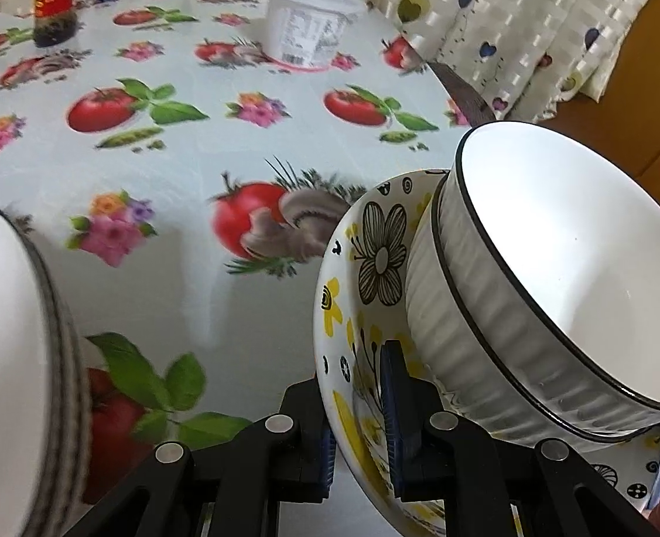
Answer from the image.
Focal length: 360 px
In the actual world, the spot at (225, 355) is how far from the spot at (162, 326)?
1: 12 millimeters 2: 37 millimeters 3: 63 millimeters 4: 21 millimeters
2: 37 millimeters
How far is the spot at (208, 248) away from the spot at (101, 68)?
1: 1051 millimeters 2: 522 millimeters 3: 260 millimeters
3: 260 millimeters
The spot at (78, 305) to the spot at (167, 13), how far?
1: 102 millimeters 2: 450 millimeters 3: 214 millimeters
2: 450 millimeters
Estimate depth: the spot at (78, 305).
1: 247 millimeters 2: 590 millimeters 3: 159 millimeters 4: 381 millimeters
3: 159 millimeters
